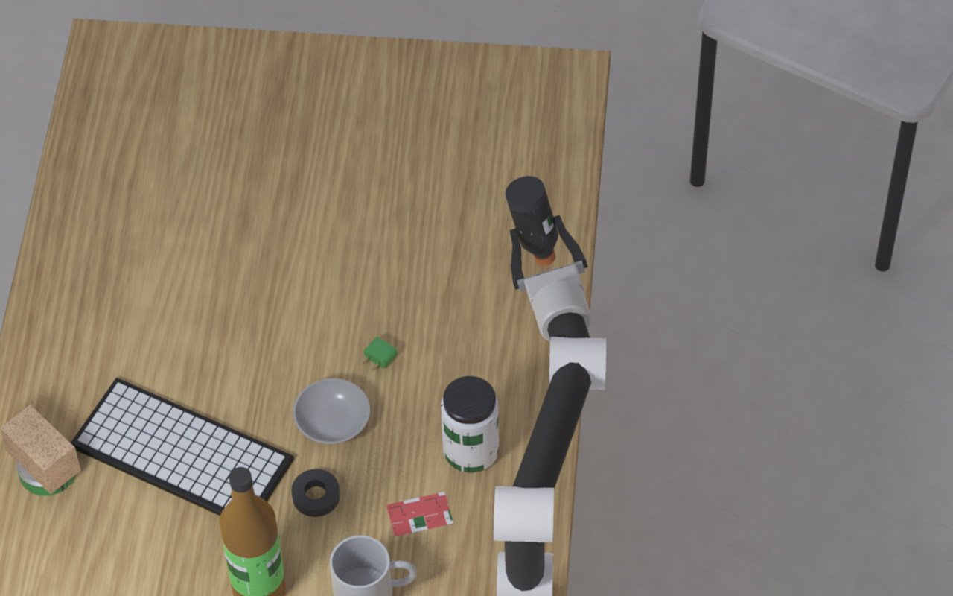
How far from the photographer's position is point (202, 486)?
12.586 feet

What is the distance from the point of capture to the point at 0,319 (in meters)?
4.81

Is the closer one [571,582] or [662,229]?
[571,582]

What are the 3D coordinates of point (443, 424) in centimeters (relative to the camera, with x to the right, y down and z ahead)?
(-4.7, 17.9, 379.7)

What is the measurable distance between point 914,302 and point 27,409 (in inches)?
68.52

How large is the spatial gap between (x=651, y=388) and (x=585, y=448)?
171mm

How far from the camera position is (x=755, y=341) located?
476.1 cm

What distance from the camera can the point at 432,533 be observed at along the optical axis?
3.81 meters

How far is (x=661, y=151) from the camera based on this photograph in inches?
197.11

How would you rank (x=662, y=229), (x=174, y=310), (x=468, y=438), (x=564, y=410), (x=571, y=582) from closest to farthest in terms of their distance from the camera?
(x=564, y=410) → (x=468, y=438) → (x=174, y=310) → (x=571, y=582) → (x=662, y=229)

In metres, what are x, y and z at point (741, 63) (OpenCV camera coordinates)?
(0.508, -0.448, 5.125)

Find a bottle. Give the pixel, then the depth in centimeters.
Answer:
(533,217), 370.3 centimeters

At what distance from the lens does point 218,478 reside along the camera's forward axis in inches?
151.43

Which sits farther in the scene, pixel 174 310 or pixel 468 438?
pixel 174 310

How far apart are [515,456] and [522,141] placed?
0.58m

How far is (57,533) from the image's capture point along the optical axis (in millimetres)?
3815

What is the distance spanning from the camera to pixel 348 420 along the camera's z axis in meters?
3.91

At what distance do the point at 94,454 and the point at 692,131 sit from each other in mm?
1597
